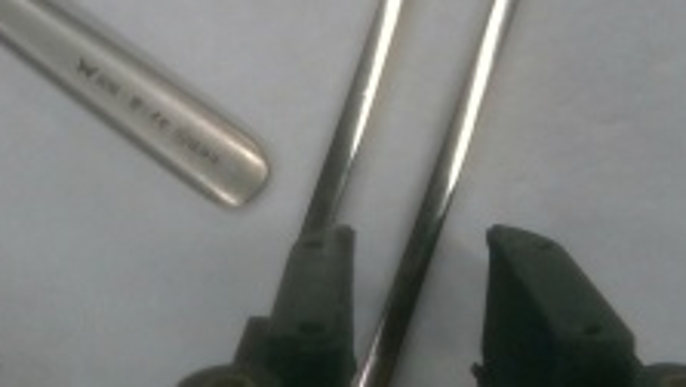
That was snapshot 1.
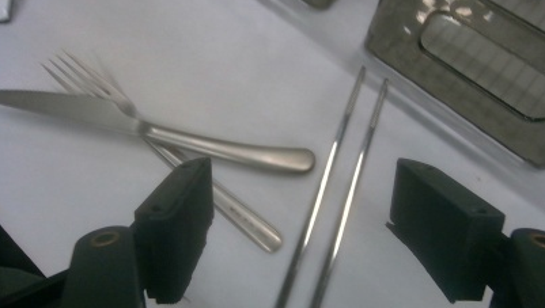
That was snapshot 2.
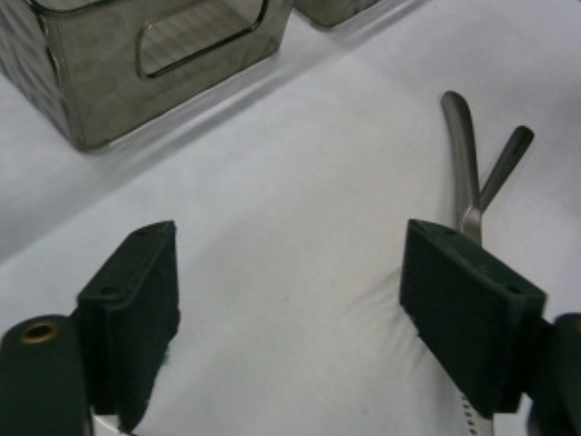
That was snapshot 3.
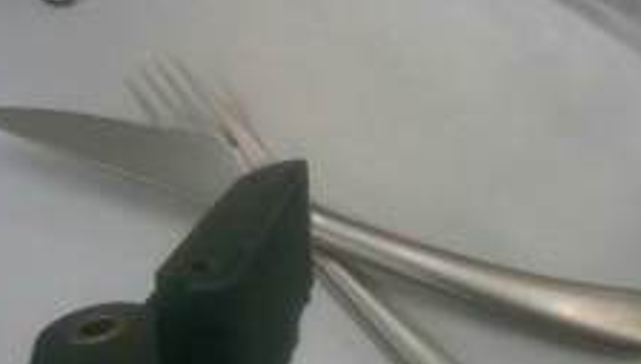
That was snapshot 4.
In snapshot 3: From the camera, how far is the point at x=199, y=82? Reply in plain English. 22.6cm or so.
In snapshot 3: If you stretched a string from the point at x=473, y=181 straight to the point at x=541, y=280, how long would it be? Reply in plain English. Best guess: 6.4cm.
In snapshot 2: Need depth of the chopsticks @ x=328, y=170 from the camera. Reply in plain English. Roughly 19.4cm.
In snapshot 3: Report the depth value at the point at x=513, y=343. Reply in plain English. Close to 7.2cm.
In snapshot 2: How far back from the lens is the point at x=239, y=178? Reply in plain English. It's about 19.3cm away.
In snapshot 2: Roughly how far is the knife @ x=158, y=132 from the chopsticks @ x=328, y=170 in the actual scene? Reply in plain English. Around 11.3cm.
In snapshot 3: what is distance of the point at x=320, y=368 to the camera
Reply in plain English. 17.6cm, roughly.
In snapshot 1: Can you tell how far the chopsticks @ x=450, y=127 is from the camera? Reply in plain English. I'd say 12.3cm.
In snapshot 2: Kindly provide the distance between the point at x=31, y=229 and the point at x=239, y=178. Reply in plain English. About 13.4cm.
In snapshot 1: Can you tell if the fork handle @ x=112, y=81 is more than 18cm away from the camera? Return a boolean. false
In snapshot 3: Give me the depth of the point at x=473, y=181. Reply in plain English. Its depth is about 24.6cm.
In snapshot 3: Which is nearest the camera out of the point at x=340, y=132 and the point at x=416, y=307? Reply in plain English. The point at x=416, y=307 is nearer the lens.
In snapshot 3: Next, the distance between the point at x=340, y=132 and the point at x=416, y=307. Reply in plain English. Roughly 16.8cm in a straight line.
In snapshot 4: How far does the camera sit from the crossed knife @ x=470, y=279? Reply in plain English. The depth is 17.4cm.
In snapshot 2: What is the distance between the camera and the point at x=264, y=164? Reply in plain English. Its depth is about 19.1cm.
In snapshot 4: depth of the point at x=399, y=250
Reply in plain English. Its depth is about 18.1cm.
